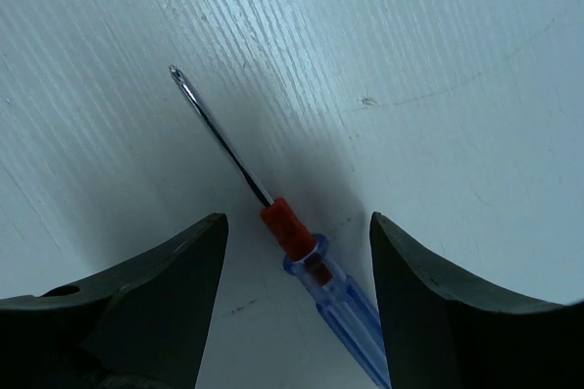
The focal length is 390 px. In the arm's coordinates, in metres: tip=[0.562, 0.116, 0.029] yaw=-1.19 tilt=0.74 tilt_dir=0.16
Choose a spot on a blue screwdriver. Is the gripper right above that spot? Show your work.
Blue screwdriver: at (343, 304)
Spot straight below the gripper: (296, 220)
Gap right in the image ≈ 0.019 m
Gap up in the image ≈ -0.037 m
Image right, in the arm's axes = (cos(yaw), sin(yaw)) = (cos(-1.19), sin(-1.19)) = (0.372, -0.928)
Image up, in the arm's axes = (-sin(yaw), cos(yaw)) = (0.928, 0.372)
Move = gap right · image right + gap up · image up = 0.019 · (0.372, -0.928) + (-0.037) · (0.928, 0.372) = (-0.027, -0.031) m
New position = tip + move = (0.562, 0.116) + (-0.027, -0.031) = (0.535, 0.085) m
Length of the move = √((-0.027)² + (-0.031)²) = 0.041 m
Lined up (within 0.02 m)? 0.041 ≥ 0.02, so no
